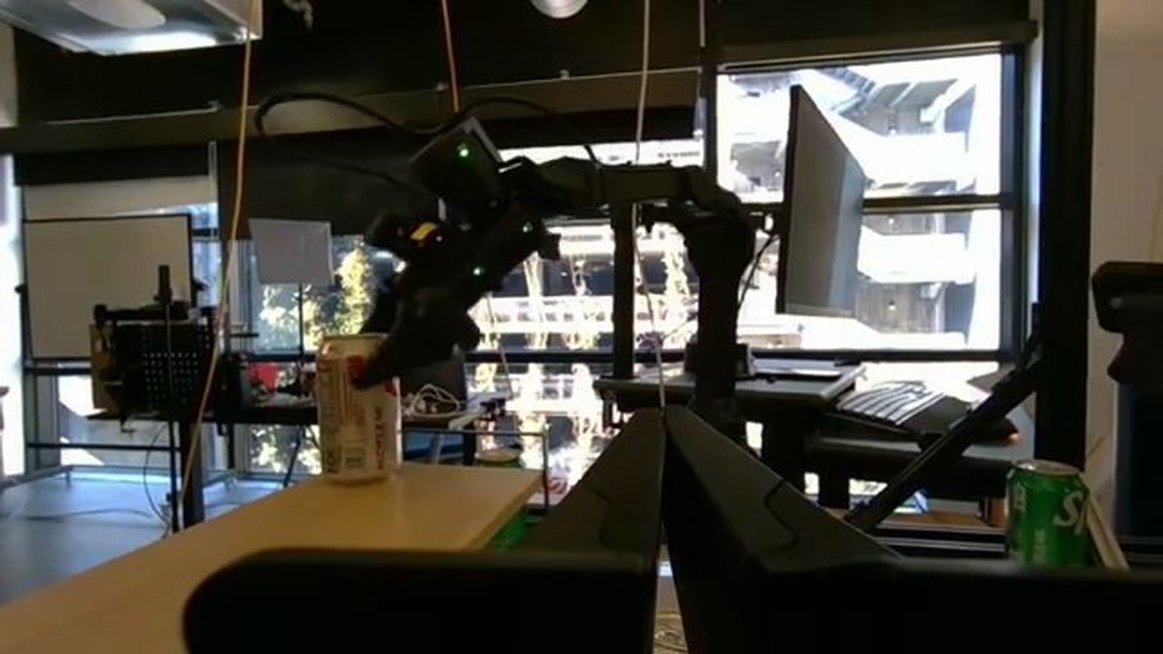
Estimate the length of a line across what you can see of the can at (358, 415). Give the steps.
Real size ≈ 11.9 cm
Edge pixels: (354, 337), (363, 480)
Size in the image = √((363 − 354)² + (480 − 337)²) = 143 px
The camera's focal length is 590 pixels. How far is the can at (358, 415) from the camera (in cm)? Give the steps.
Distance from the camera = focal length × real size / size in the image = 590 × 11.9 / 143 = 49.1 cm
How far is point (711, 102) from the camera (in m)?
3.041
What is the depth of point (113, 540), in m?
2.701
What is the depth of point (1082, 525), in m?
0.548
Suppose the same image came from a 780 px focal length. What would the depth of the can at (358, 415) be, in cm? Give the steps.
Distance from the camera = focal length × real size / size in the image = 780 × 11.9 / 143 = 64.9 cm
